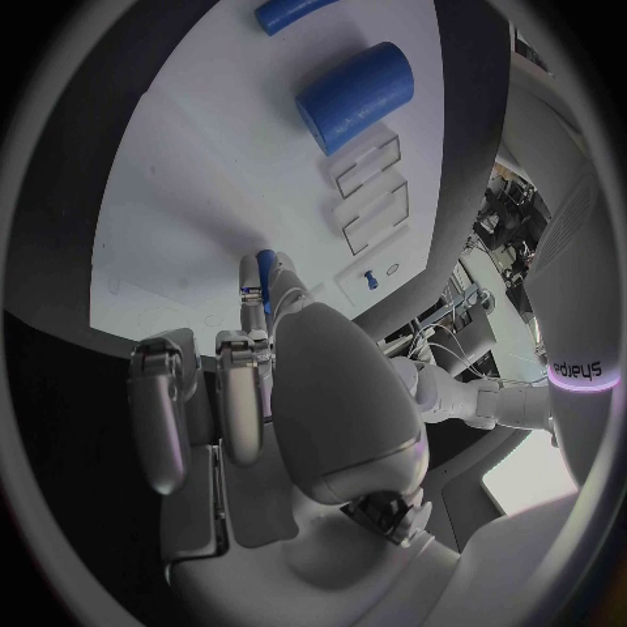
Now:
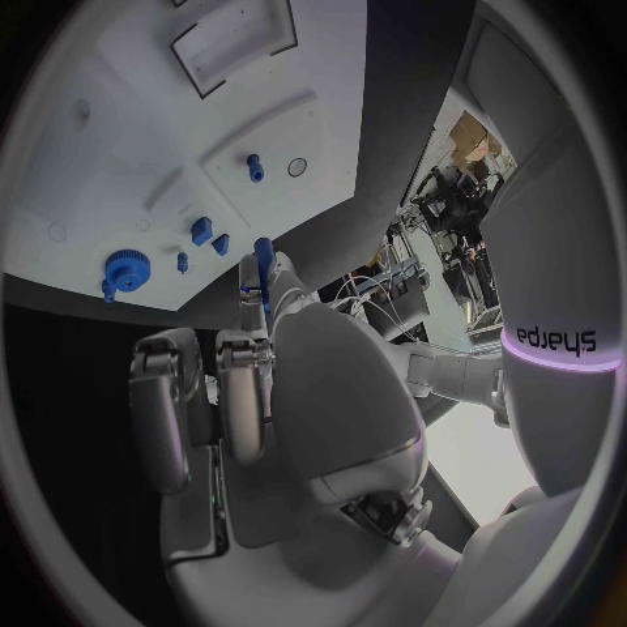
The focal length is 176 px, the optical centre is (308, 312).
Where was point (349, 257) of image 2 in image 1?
[418, 306]
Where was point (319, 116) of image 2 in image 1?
[409, 235]
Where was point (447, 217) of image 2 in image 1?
[502, 231]
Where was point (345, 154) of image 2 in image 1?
[422, 247]
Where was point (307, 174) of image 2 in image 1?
[397, 268]
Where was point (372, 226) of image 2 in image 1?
[438, 279]
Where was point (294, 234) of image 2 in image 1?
[380, 302]
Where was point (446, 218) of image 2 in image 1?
[501, 233]
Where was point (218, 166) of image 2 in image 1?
[346, 277]
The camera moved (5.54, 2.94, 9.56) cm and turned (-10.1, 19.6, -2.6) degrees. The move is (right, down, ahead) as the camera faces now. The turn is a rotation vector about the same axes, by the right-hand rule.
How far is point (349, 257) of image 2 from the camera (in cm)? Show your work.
Same point in image 1: (418, 306)
Lens distortion: too large to triangulate
Depth ≈ 52.5 cm
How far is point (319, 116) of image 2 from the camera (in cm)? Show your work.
Same point in image 1: (409, 235)
Lens distortion: too large to triangulate
Depth ≈ 12.4 cm
